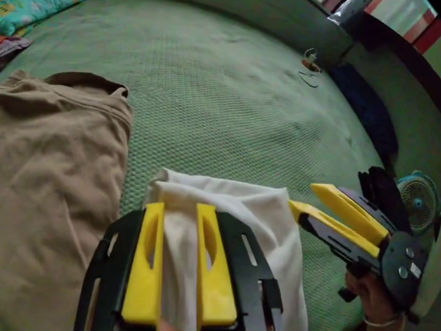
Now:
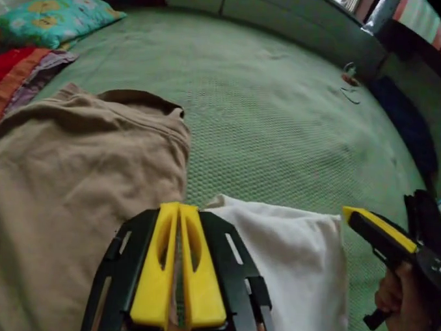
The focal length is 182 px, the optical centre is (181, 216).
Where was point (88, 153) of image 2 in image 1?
[32, 135]
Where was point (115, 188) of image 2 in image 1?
[57, 167]
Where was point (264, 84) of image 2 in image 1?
[216, 65]
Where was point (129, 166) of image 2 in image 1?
[69, 144]
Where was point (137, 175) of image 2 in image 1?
[77, 152]
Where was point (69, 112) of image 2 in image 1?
[15, 98]
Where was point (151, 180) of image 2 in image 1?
[92, 157]
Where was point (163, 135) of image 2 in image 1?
[103, 113]
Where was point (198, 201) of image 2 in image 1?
[142, 176]
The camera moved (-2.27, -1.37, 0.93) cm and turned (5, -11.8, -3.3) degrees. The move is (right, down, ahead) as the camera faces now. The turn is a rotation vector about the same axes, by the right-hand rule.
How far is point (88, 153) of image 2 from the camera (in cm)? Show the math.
Match in image 1: (32, 135)
Lens distortion: too large to triangulate
Depth ~ 17.6 cm
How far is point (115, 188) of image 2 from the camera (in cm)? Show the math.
Match in image 1: (57, 167)
Lens distortion: too large to triangulate
Depth ~ 17.2 cm
